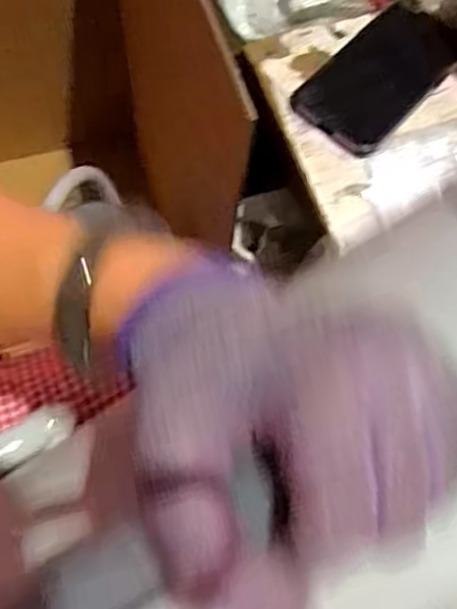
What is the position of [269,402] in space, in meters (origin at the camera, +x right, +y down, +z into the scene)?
(0.012, 0.026, 0.200)

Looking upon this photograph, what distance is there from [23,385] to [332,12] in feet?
1.35

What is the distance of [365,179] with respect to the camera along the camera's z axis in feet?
1.77

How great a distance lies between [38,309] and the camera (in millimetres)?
314

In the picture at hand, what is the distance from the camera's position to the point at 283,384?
7.87 inches

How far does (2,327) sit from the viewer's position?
32.3 cm

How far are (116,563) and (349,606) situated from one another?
110 mm

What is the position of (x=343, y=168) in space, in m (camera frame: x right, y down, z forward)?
(0.091, -0.107, 0.540)

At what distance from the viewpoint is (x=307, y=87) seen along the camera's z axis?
22.05 inches

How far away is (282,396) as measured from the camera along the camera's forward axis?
7.84 inches

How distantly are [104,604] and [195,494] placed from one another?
5.6 cm

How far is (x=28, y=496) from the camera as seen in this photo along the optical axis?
13.48 inches

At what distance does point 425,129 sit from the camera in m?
0.56

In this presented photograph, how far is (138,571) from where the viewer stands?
0.23 metres

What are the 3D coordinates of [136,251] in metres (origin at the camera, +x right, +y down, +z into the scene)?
(-0.035, -0.021, 0.272)
